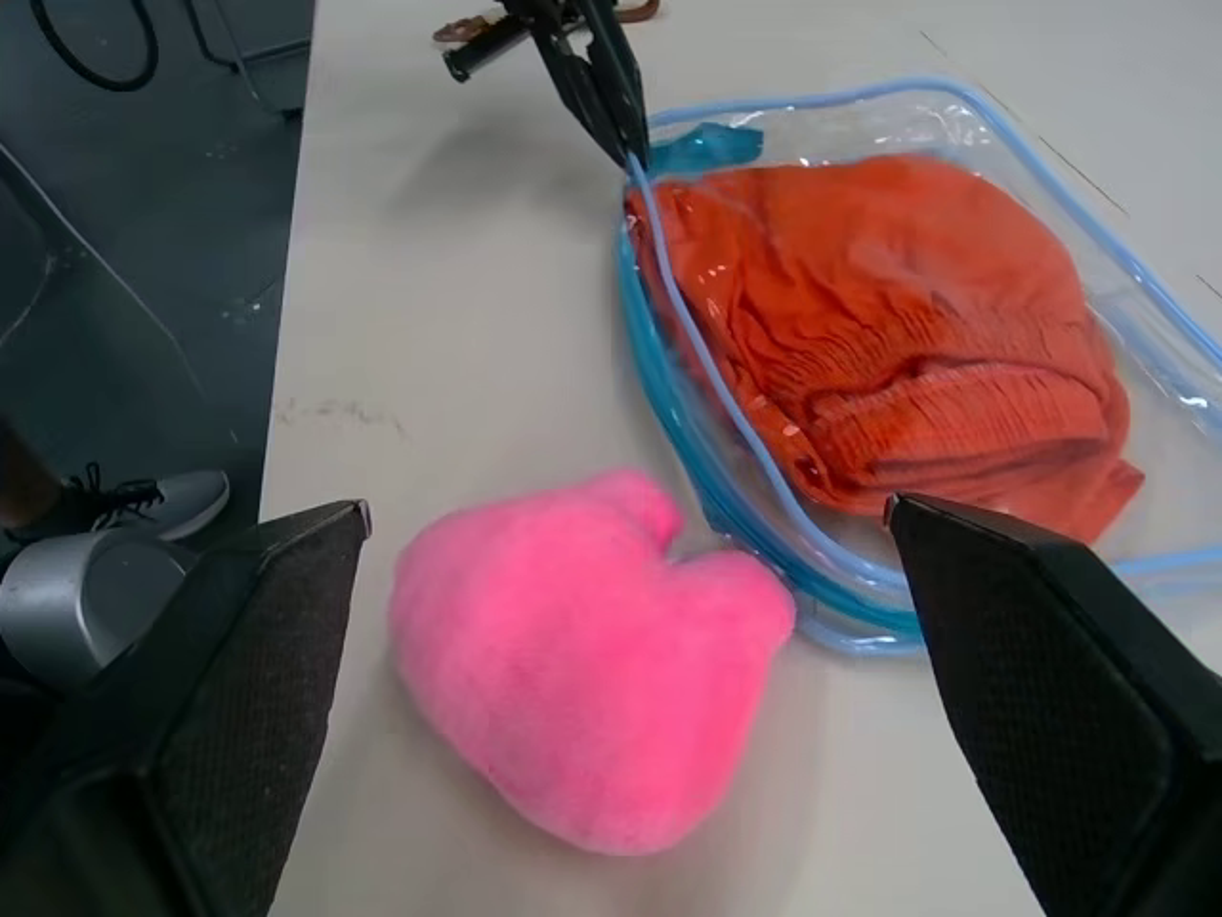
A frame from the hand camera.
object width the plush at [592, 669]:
9.6 centimetres.
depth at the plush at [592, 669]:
16.9 centimetres.
